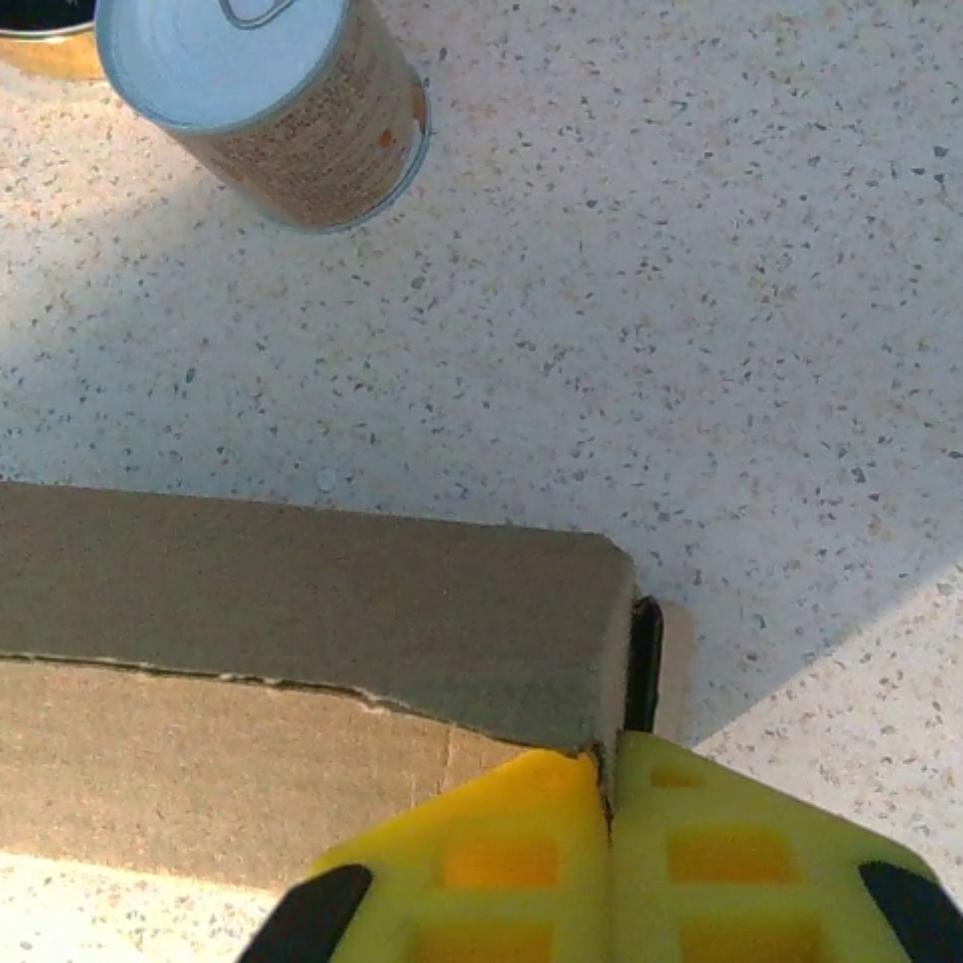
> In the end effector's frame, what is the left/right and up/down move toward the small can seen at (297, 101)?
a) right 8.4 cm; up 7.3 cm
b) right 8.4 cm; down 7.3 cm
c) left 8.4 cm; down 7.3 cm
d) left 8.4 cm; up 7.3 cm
d
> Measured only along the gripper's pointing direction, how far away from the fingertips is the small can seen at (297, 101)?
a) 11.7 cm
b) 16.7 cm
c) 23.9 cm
b
